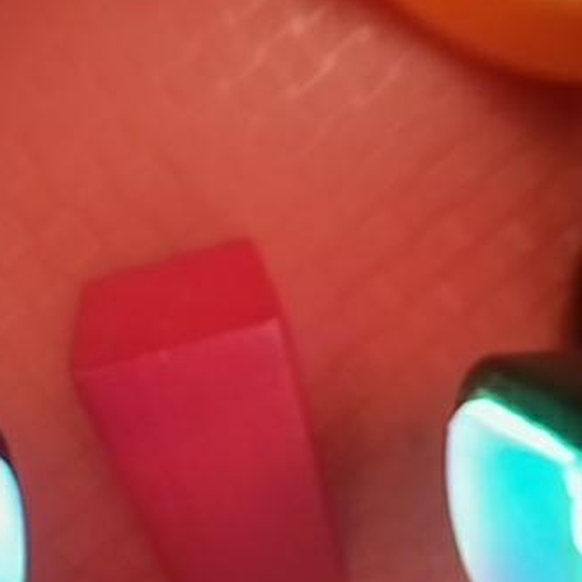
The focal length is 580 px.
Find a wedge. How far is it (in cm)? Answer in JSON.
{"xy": [207, 427], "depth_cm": 8.1}
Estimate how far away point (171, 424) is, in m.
0.080
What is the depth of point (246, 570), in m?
0.093
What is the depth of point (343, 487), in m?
0.101
